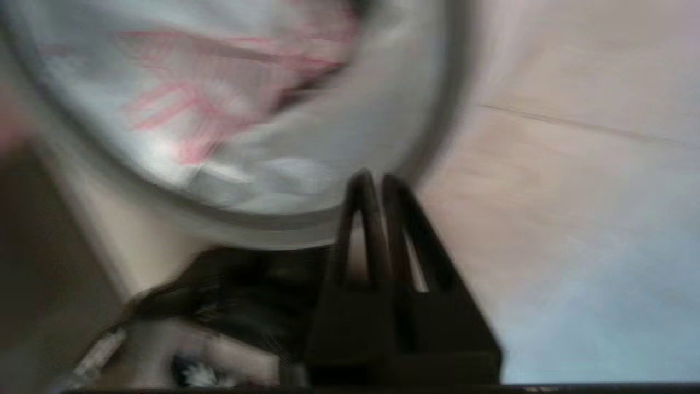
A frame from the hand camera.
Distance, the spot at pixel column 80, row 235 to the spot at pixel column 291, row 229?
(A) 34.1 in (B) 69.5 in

A

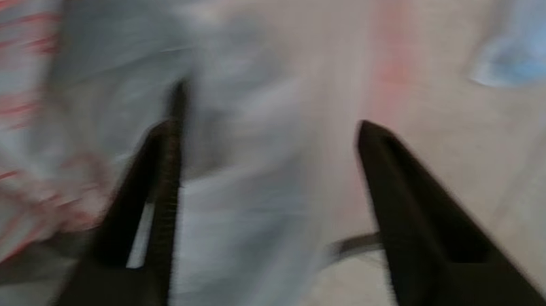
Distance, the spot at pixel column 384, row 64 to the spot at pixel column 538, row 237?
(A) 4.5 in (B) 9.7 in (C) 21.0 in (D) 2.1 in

B

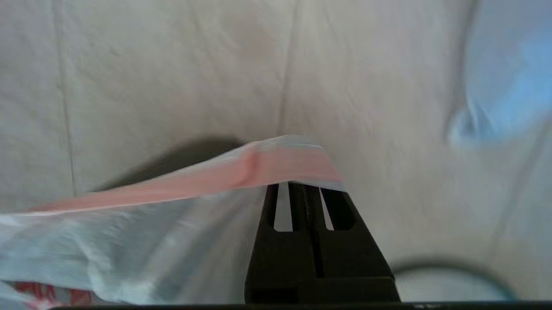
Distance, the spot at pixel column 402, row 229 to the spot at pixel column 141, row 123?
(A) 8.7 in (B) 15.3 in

B

